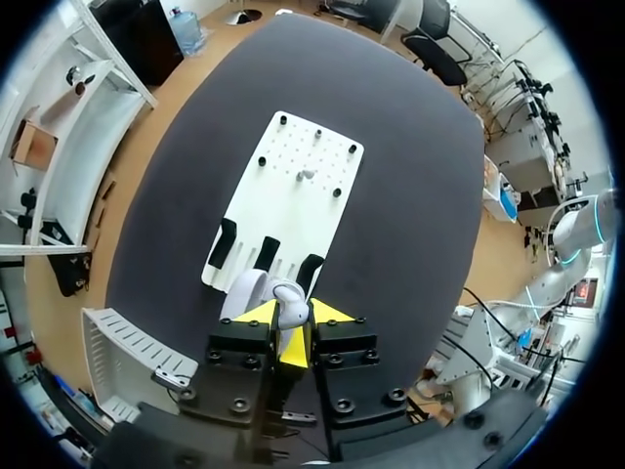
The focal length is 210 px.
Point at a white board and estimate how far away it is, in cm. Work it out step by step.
Location: (280, 207)
Edge pixels: (235, 193), (333, 234)
Size in the image = sqrt((333 - 235)^2 + (234 - 193)^2) = 106 px
Physical size: about 15.8 cm
Distance from the camera = focal length * physical size / size in the image = 210 * 15.8 / 106 = 31.3 cm
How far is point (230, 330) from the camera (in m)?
0.078
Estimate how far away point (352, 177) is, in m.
0.313
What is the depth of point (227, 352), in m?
0.070
